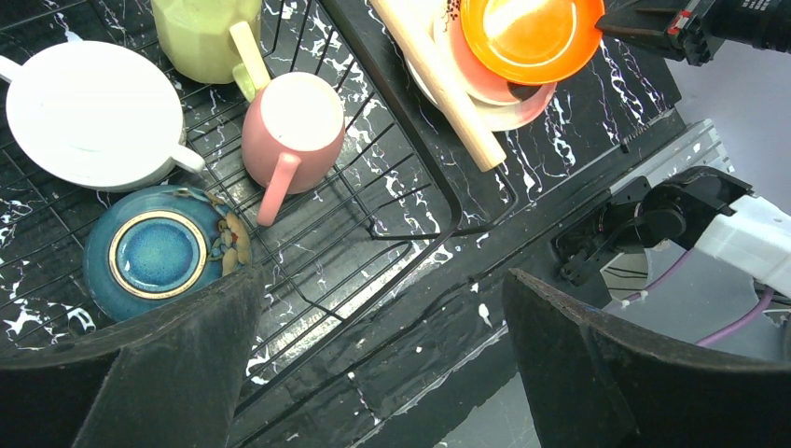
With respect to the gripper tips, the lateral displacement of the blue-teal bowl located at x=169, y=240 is 15 cm to the left.
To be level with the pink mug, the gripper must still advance 15 cm.
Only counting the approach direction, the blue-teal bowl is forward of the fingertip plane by 9 cm.
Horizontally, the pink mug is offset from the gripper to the left.
